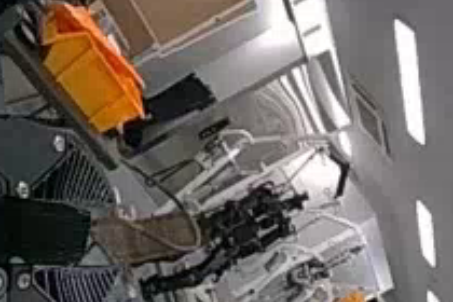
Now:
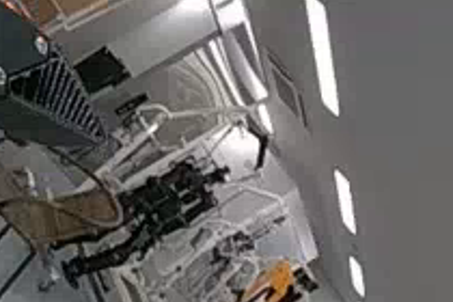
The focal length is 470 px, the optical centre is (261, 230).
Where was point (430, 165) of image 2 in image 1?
out of view
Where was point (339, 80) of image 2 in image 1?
[427, 108]
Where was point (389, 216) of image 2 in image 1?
out of view
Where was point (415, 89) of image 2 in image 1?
out of view
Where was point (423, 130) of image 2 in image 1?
out of view
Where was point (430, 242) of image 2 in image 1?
out of view
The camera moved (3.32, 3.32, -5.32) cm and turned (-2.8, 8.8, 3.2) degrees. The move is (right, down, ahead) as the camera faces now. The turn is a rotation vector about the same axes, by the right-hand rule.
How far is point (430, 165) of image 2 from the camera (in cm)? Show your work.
Same point in image 1: out of view, so can't triangulate
Estimated depth ≈ 360.0 cm
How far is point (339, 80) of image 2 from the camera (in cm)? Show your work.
Same point in image 1: (427, 108)
Lens distortion: small
Corrected for the turn = (427, 108) rotated by (2.8, -8.8, -3.2) degrees = (344, 82)
Disparity in x = 344 − 339 = 5 px, too small to triangulate
Estimated depth ≈ 428.2 cm
